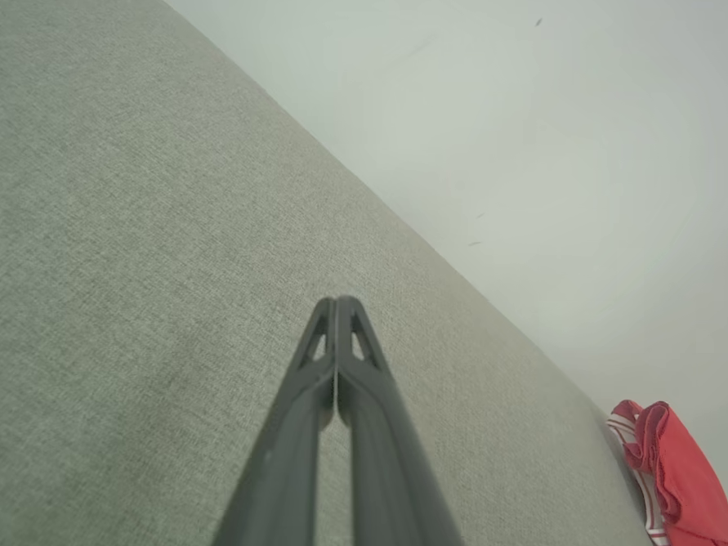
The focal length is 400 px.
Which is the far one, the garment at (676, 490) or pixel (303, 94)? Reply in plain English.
Comparing how far the garment at (676, 490) and pixel (303, 94) are from the camera, the farther is pixel (303, 94).

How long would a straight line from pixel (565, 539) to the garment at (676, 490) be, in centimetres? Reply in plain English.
A string stretched from pixel (565, 539) to the garment at (676, 490) would measure 24.2 cm.

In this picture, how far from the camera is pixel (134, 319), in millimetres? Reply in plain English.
Relative to the camera, pixel (134, 319) sits at a depth of 154 mm.

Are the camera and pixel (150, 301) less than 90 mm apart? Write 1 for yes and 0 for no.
0

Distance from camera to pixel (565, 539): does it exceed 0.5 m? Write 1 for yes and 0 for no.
0

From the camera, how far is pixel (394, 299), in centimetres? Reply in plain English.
The distance between the lens and pixel (394, 299) is 30.5 cm.

